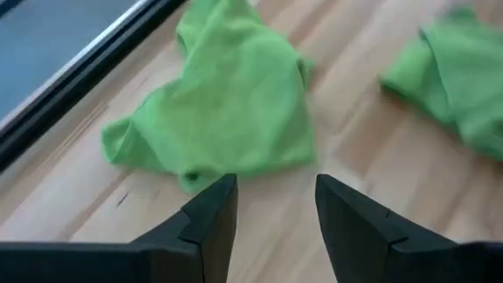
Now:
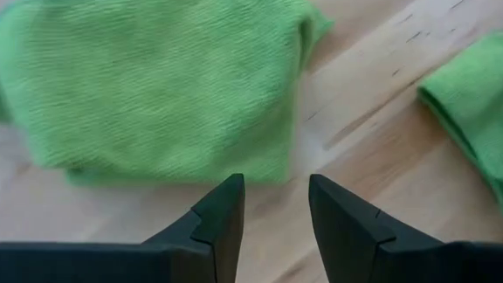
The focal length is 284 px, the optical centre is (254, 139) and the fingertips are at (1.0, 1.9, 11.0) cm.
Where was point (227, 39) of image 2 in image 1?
[259, 84]
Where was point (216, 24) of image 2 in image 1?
[250, 77]
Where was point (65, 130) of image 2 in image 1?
[187, 153]
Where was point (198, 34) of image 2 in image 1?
[243, 85]
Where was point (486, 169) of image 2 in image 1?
[440, 115]
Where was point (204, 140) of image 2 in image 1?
[262, 144]
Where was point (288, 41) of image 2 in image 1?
[293, 77]
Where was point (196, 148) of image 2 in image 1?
[259, 150]
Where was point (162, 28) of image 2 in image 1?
[222, 88]
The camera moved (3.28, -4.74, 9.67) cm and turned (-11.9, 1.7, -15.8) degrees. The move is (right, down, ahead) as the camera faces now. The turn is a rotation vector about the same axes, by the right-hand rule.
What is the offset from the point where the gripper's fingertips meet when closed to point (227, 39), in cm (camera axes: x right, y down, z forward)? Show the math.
Match in image 1: (259, 84)
Lens distortion: small
With the camera's turn undone = (259, 84) rotated by (11.9, -1.7, 15.8) degrees = (275, 23)
Shift in x = 275 - 227 = 48 px
Pixels from centre = 275 - 254 = 21 px
Depth = (focal length * move right - pixels from centre * move ahead) / shift = (284 * 3.28 - 21 * 9.67) / 48 = (931.52 - 203.07) / 48 = 728.45 / 48 = 15.2 cm
Right of the camera = (x - centre x) * depth / focal length = (227 - 254) * 15.2 / 284 = -1.4 cm
Down from the camera = (y - centre y) * depth / focal length = (39 - 139) * 15.2 / 284 = -5.4 cm
Offset = (right, down, depth) - fingertips = (-1.4, -5.4, 15.2) - (1.0, 1.9, 11.0) = (-2.4, -7.3, 4.2) cm
Would the fingertips close on that exact spot? no
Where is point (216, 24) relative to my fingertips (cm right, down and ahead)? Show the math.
Match in image 1: (250, 77)
Lens distortion: small
With the camera's turn undone = (250, 77) rotated by (11.9, -1.7, 15.8) degrees = (268, 12)
Shift in x = 268 - 216 = 52 px
Pixels from centre = 268 - 254 = 14 px
Depth = (focal length * move right - pixels from centre * move ahead) / shift = (284 * 3.28 - 14 * 9.67) / 52 = (931.52 - 135.38) / 52 = 796.14 / 52 = 15.3 cm
Right of the camera = (x - centre x) * depth / focal length = (216 - 254) * 15.3 / 284 = -2.0 cm
Down from the camera = (y - centre y) * depth / focal length = (24 - 139) * 15.3 / 284 = -6.2 cm
Offset = (right, down, depth) - fingertips = (-2.0, -6.2, 15.3) - (1.0, 1.9, 11.0) = (-3.0, -8.1, 4.3) cm
Would the fingertips close on that exact spot? no
